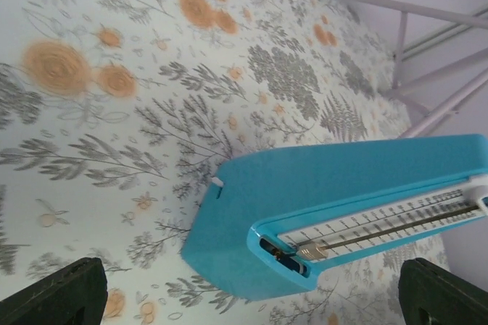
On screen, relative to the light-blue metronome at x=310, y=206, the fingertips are lower.
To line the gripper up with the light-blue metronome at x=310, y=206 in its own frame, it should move 3.5 centimetres to the right and 3.3 centimetres down.
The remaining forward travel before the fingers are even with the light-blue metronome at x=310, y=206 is 8.9 centimetres.
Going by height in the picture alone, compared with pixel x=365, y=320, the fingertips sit higher.
